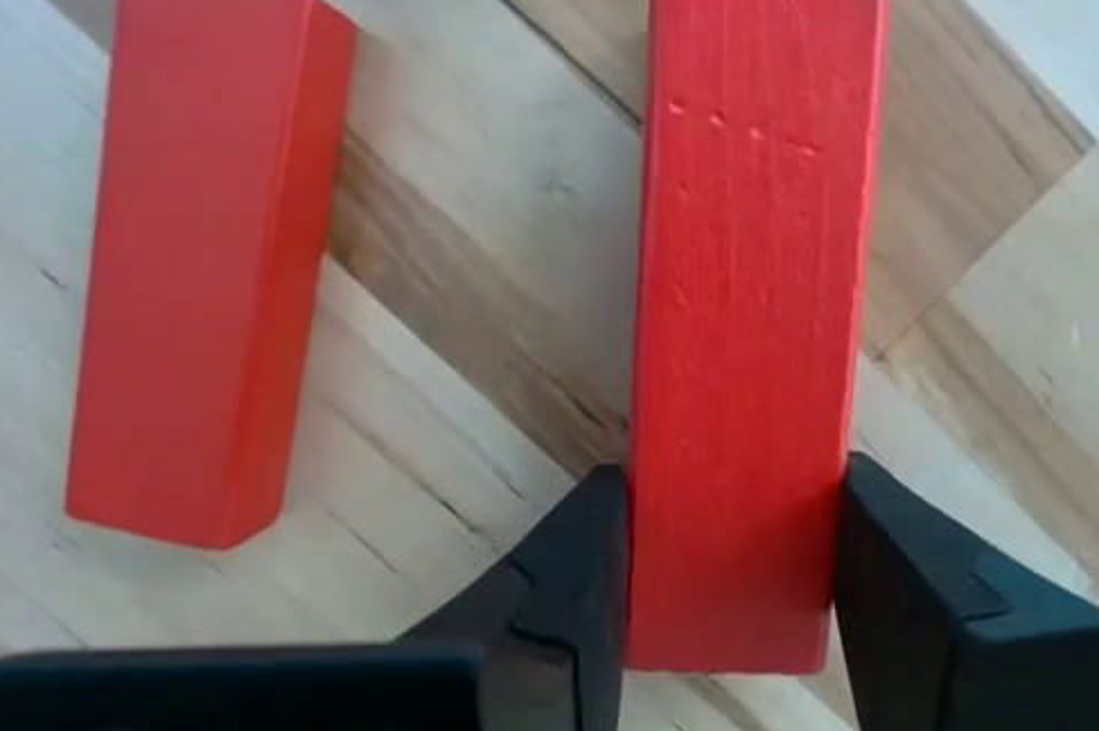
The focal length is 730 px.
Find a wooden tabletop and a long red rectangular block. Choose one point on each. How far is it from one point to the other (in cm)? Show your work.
Wooden tabletop: pixel (1088, 298), depth ≈ 9.8 cm
Long red rectangular block: pixel (750, 319), depth ≈ 8.7 cm
Gap across the image ≈ 4.7 cm
Depth gap = 9.8 − 8.7 = 1.1 cm
Distance = √(gap across the image² + depth gap²) = √(4.7² + 1.1²) = 4.8 cm
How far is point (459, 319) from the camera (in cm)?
10.1
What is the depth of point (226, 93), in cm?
8.4
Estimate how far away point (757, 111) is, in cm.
8.4
